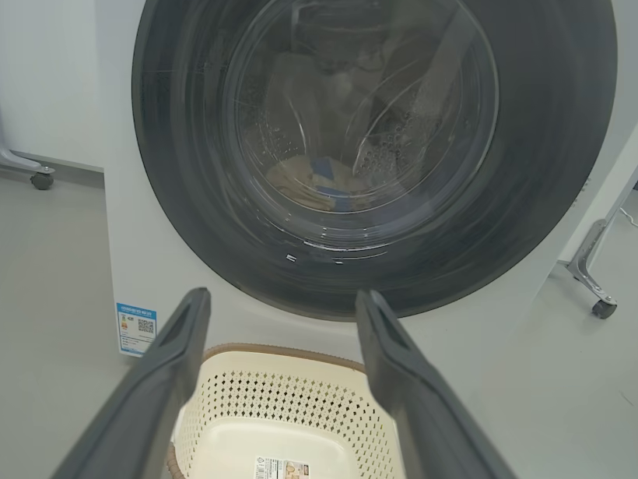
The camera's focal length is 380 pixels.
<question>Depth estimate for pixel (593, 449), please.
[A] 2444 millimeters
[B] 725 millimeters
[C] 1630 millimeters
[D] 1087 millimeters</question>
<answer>B</answer>
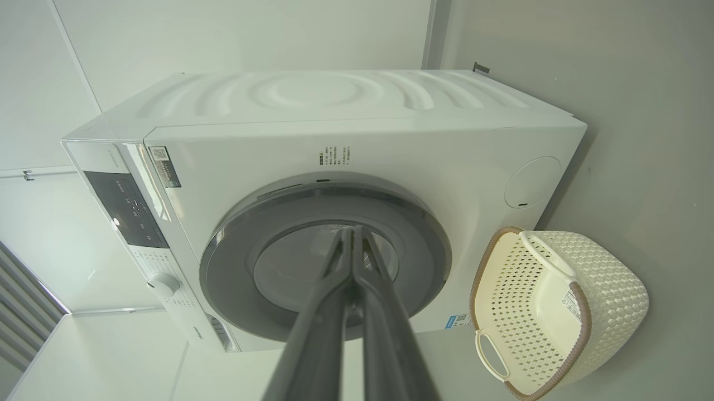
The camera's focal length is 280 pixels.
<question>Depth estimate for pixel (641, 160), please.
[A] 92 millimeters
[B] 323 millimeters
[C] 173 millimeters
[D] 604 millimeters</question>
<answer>B</answer>
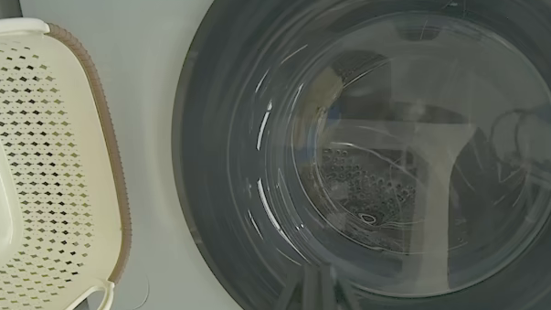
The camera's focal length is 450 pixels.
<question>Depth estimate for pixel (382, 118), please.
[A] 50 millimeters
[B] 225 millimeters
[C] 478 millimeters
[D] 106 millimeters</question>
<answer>C</answer>
